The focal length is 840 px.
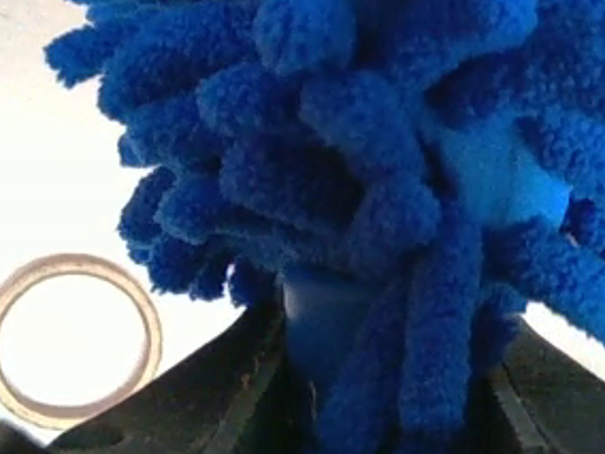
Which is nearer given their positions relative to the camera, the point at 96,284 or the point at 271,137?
the point at 271,137

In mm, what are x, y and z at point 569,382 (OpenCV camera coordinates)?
(29, 17, 90)

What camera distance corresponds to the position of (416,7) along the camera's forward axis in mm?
82

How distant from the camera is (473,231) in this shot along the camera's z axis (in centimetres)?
9.1

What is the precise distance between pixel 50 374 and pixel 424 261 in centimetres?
41.6

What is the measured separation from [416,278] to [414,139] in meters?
0.016

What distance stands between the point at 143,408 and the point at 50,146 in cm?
44.2

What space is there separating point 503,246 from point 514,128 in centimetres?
1.3

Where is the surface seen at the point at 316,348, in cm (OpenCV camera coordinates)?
(0.2, 1.4, 10.2)

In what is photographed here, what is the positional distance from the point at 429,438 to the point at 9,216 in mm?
433

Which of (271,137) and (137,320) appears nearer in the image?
(271,137)

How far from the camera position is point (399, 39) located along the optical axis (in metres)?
0.083

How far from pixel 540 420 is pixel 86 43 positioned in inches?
2.91

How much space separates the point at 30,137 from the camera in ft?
1.652

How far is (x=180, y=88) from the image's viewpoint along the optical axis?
0.325 ft

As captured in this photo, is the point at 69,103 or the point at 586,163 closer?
the point at 586,163

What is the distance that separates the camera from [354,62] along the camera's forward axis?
0.086m

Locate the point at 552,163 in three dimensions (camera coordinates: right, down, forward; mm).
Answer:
(27, -7, 89)

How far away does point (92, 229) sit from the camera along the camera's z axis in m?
0.498

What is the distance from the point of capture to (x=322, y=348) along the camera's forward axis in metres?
0.101

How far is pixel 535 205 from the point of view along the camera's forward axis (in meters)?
0.092
